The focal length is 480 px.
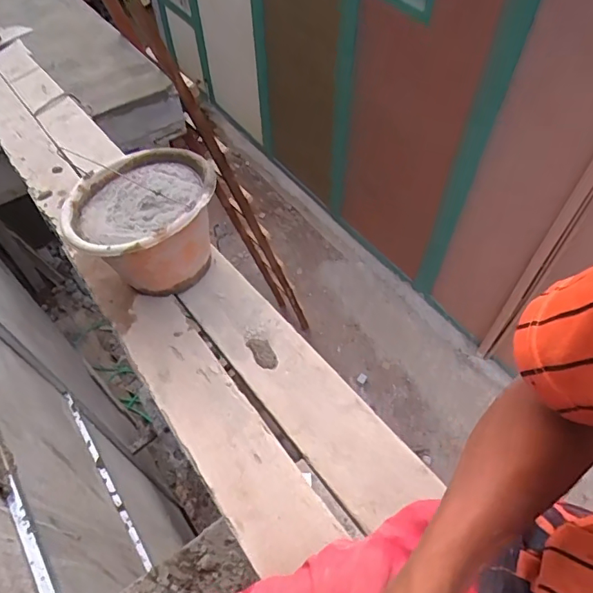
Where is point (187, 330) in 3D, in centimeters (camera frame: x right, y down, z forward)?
(-18.7, 5.8, 81.9)

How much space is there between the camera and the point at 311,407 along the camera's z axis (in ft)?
2.302

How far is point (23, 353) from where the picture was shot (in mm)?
1571

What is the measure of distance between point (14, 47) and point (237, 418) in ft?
5.487

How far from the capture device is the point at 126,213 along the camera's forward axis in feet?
2.589

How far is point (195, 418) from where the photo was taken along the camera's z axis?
0.700 m

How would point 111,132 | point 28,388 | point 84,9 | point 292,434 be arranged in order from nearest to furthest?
point 292,434, point 28,388, point 111,132, point 84,9

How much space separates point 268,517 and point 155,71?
2.214 m

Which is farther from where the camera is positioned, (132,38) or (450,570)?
(132,38)

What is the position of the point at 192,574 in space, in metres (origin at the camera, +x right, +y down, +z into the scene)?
(-0.235, 0.629, 1.079)

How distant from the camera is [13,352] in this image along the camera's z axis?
1476 mm

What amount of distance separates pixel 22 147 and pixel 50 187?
0.219 meters

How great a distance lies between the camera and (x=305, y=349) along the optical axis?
75.2cm

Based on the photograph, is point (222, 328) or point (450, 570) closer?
point (450, 570)

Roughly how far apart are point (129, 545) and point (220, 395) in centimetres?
102.3

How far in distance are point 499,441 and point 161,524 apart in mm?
2268

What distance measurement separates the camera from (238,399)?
2.383ft

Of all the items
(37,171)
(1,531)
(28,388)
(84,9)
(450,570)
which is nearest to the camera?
(450,570)

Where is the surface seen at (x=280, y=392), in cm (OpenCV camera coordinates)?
(-2.5, 14.6, 72.6)

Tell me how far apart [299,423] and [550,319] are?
1.504 feet

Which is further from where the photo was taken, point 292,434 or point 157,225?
point 157,225

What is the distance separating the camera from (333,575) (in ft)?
1.524

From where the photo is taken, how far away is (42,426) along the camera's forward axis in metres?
1.335
